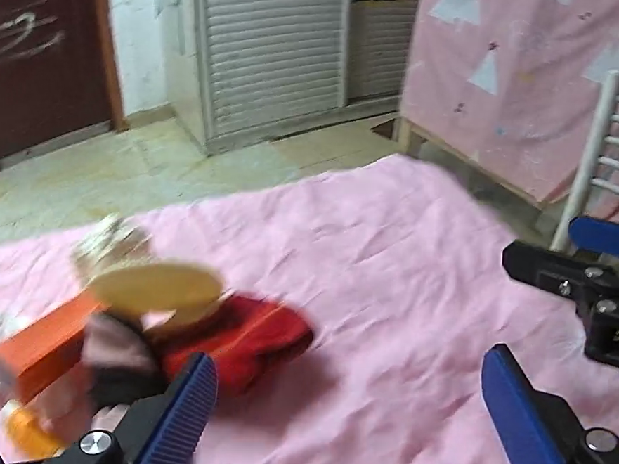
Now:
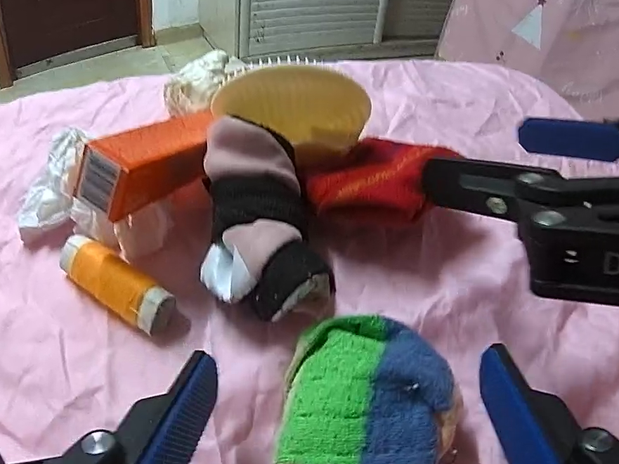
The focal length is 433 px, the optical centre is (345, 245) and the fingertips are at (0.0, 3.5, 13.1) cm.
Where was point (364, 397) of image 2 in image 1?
out of view
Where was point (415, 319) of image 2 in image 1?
out of view
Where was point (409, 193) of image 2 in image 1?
[238, 369]
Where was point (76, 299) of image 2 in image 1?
[14, 452]
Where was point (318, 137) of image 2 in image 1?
[178, 311]
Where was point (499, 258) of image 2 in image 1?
[342, 409]
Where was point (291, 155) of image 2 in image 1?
[147, 339]
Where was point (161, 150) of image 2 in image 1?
[50, 343]
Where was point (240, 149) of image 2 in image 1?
[104, 342]
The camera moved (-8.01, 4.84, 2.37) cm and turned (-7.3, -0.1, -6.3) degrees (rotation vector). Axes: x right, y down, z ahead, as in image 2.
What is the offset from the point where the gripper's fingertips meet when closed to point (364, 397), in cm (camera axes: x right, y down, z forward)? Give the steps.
In image 1: out of view, so can't triangulate
Depth ≈ 11.2 cm
Right of the camera ≈ 0.5 cm
Down from the camera ≈ 4.1 cm
From the fingertips = (right, down, depth) − fingertips = (0.5, 4.1, 11.2) − (0.0, 3.5, 13.1) = (0.5, 0.6, -1.9) cm
Is that point where the fingertips would close? yes
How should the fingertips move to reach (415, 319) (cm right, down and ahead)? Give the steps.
In image 1: out of view, so can't triangulate
Depth ≈ 16.1 cm
Right of the camera = (x − centre x) × depth ÷ focal length = (415 − 345) × 16.1 ÷ 433 = 2.6 cm
Down from the camera = (y − centre y) × depth ÷ focal length = (319 − 245) × 16.1 ÷ 433 = 2.8 cm
From the fingertips = (right, down, depth) − fingertips = (2.6, 2.8, 16.1) − (0.0, 3.5, 13.1) = (2.6, -0.7, 3.0) cm
Is that point where the fingertips would close? no
